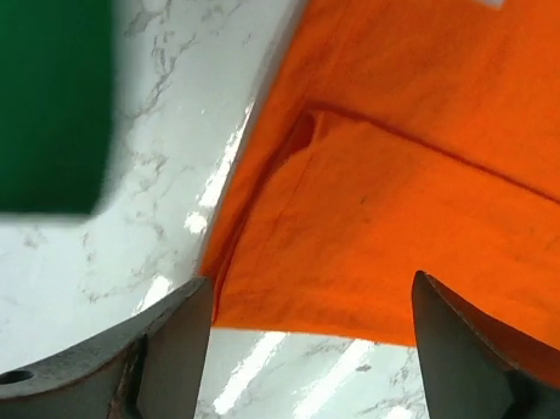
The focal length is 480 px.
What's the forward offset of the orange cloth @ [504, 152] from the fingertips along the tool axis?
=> 9.3 cm
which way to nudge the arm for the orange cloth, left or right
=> right
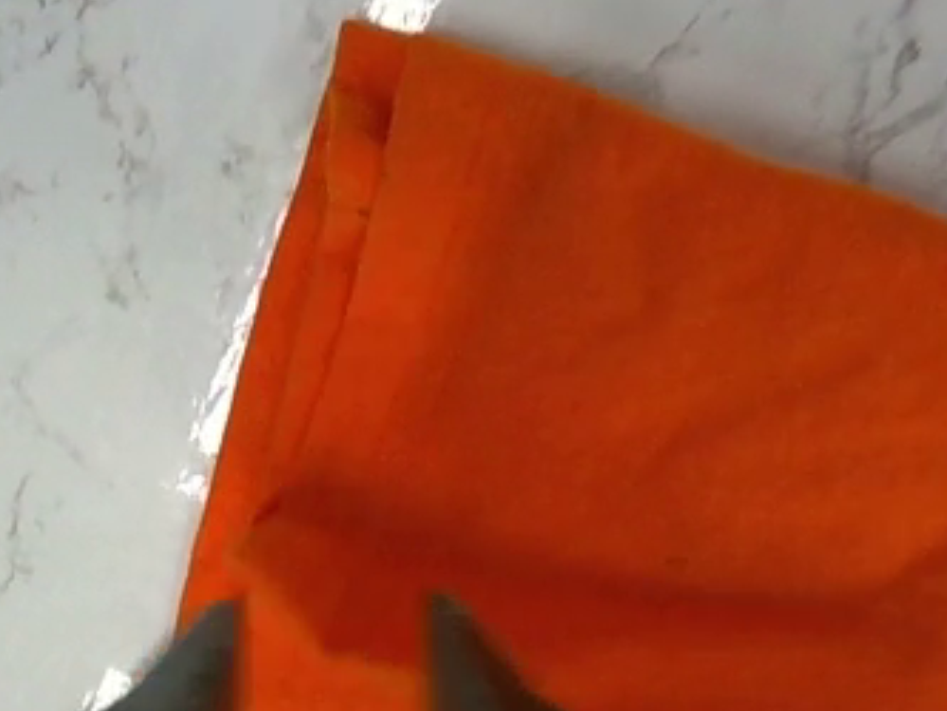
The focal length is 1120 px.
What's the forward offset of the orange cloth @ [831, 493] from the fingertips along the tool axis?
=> 4.5 cm
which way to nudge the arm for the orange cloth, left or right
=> right
